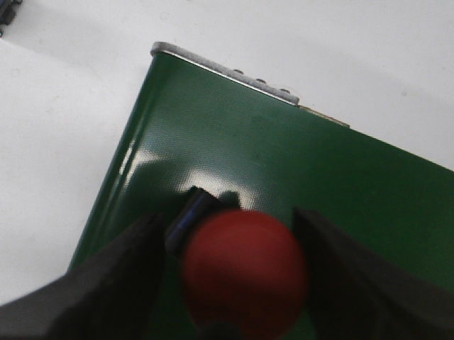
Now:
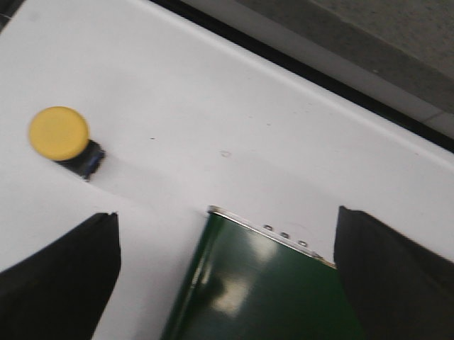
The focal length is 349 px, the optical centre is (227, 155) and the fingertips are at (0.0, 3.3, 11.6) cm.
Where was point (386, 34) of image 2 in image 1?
out of view
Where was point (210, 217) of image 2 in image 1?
[155, 59]
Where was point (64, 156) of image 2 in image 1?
out of view
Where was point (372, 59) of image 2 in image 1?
out of view
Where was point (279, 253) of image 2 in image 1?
[249, 101]
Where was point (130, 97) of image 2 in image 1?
out of view
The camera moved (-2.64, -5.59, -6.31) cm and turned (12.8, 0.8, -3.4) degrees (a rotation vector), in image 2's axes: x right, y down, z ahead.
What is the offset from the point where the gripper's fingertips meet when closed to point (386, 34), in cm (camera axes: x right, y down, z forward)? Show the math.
Match in image 1: out of view, so can't triangulate
Estimated depth: about 29.1 cm
Right of the camera: about 13.1 cm
Down from the camera: about -10.0 cm
Offset = (right, down, depth) - fingertips = (13.1, -10.0, 29.1) - (0.0, 3.3, 11.6) = (13.1, -13.3, 17.5) cm
Is that point where the fingertips would close? no
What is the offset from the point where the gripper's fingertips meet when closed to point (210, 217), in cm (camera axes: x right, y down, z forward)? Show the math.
Match in image 1: (155, 59)
Lens distortion: small
Corrected for the turn = (155, 59) rotated by (-12.8, -0.8, 3.4) degrees = (156, 135)
Shift in y = 135 - 217 = -82 px
Pixels from centre = 135 - 155 = -20 px
Depth = (focal length * move down - pixels from centre * move ahead) / shift = (349 * (-5.59) - (-20) * (-6.31)) / (-82) = (-1950.91 - 126.2) / (-82) = -2077.11 / (-82) = 25.3 cm
Right of the camera = (x - centre x) * depth / focal length = (210 - 227) * 25.3 / 349 = -1.2 cm
Down from the camera = (y - centre y) * depth / focal length = (217 - 155) * 25.3 / 349 = 4.5 cm
Offset = (right, down, depth) - fingertips = (-1.2, 4.5, 25.3) - (0.0, 3.3, 11.6) = (-1.2, 1.2, 13.7) cm
Is that point where the fingertips would close? no
